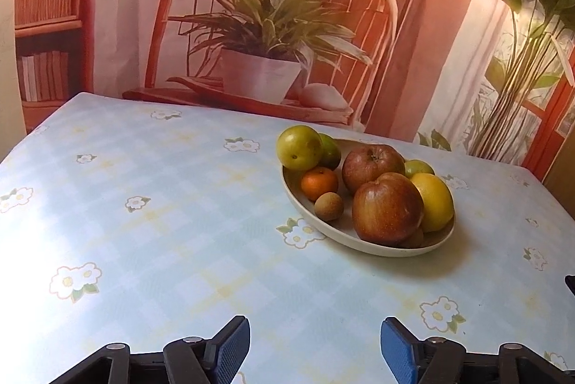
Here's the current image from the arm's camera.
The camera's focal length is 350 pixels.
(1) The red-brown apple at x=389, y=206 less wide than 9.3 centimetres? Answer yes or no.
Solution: yes
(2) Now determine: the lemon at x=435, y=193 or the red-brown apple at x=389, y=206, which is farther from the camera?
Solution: the lemon
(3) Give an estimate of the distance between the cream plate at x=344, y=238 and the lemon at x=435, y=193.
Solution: 11.1 centimetres
